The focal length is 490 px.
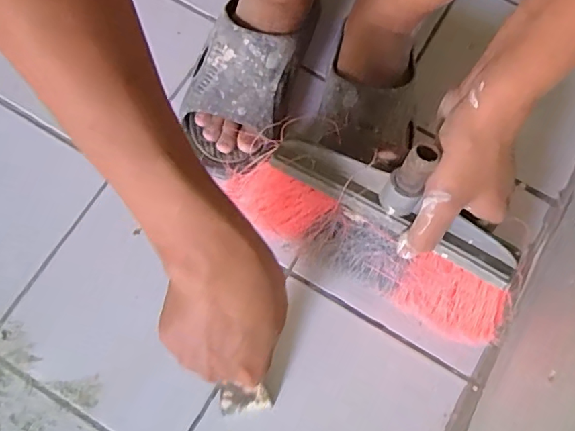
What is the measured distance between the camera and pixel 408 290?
0.437 m

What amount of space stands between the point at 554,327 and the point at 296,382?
237 millimetres

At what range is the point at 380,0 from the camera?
1.453 feet

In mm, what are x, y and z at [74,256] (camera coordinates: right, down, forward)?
(-219, 42, 506)

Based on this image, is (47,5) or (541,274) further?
(541,274)

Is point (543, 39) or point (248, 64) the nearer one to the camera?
point (543, 39)

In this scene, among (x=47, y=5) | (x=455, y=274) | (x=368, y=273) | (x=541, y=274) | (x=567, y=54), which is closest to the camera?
(x=47, y=5)

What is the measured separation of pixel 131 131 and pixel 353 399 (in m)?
0.350

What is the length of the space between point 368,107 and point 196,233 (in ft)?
0.828

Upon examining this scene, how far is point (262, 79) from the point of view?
1.605 feet

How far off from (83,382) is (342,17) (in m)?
0.487

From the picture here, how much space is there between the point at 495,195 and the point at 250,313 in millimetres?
193

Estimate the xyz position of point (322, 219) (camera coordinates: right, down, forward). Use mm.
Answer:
(30, 4, 424)

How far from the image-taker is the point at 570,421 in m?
0.330

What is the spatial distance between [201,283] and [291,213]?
15.8cm

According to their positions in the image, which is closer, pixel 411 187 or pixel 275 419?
pixel 411 187

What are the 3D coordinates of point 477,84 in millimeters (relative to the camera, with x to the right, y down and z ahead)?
(126, -87, 327)

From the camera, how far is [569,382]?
14.03 inches

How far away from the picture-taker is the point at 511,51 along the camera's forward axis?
1.034ft

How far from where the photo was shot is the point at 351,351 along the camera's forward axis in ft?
1.633

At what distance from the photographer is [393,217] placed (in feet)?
1.247

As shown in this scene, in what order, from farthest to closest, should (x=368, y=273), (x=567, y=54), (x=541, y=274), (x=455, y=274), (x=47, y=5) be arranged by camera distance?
(x=541, y=274), (x=368, y=273), (x=455, y=274), (x=567, y=54), (x=47, y=5)

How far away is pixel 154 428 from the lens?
464mm
